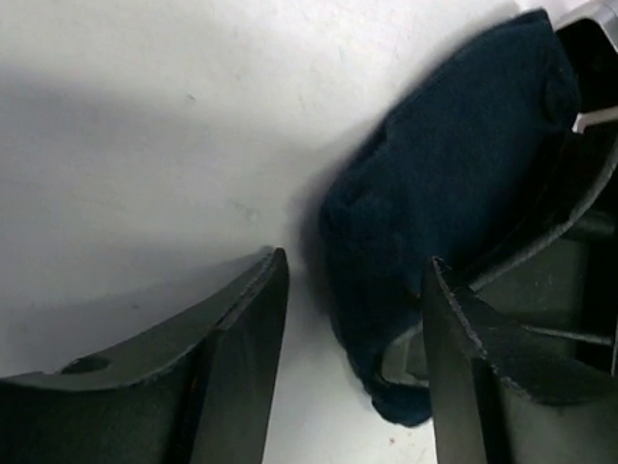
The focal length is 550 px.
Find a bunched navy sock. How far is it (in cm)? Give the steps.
Position in the image: (447, 191)
Endpoints: (350, 361), (520, 14)
Size in pixels = √((520 - 350)² + (361 - 14)²) = 386 px
True size ≈ 14.4 cm
Distance = focal length · true size / size in pixels = 550 · 14.4 / 386 = 20.5 cm
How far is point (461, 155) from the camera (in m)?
0.193
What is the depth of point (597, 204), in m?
0.197
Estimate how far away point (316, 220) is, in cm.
16.3
